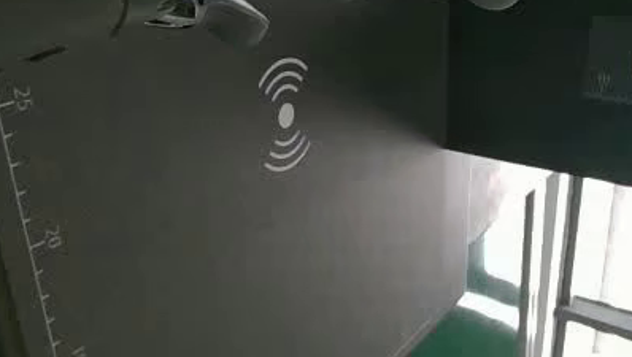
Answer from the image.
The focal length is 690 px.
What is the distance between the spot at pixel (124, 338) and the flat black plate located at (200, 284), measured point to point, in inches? 1.7 in
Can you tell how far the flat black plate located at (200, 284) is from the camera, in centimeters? 29.7 cm
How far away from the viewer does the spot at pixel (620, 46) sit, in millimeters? 378 mm
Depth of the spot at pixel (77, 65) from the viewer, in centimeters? 21.8 cm
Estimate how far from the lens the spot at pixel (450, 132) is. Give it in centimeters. 46.8 cm
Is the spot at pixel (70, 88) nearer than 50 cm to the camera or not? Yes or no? Yes
